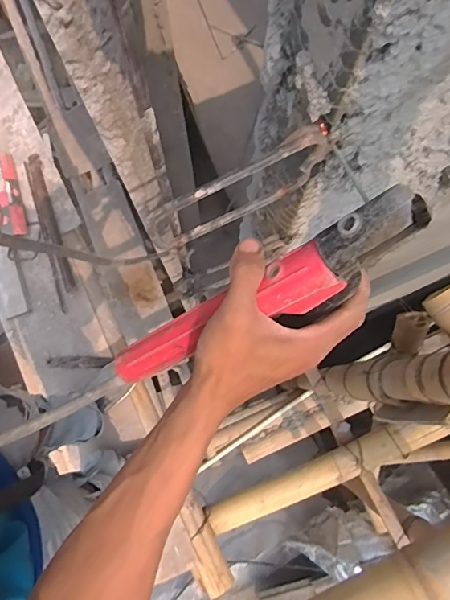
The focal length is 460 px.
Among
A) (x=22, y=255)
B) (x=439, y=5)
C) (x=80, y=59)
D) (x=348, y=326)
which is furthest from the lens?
(x=22, y=255)

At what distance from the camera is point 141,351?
0.378 meters

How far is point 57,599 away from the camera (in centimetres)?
31.3

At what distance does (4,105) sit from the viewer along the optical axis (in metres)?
1.590

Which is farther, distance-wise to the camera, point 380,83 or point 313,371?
point 313,371

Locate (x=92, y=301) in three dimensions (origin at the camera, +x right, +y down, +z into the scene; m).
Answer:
(-0.408, 0.004, 1.397)

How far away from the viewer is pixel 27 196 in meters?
1.501

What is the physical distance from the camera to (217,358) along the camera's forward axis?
1.026 ft

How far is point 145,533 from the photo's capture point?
317 millimetres

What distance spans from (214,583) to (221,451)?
3.753ft

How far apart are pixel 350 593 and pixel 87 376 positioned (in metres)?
1.068

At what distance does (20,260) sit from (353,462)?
3.877 feet

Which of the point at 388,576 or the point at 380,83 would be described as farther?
the point at 388,576

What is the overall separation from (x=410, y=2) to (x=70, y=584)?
1.330ft

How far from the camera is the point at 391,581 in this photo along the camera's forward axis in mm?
419

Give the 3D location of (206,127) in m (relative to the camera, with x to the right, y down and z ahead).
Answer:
(-0.095, -0.905, 2.394)

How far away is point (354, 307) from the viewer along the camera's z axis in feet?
1.055

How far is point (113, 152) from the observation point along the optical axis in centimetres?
80.6

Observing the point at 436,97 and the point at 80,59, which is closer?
the point at 436,97

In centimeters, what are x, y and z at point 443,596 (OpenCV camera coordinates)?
(19.4, 26.3, 40.6)

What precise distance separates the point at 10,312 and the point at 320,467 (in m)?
1.043

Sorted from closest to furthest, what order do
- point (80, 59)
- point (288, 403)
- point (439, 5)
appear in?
point (439, 5) → point (80, 59) → point (288, 403)

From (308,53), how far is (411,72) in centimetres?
6.7
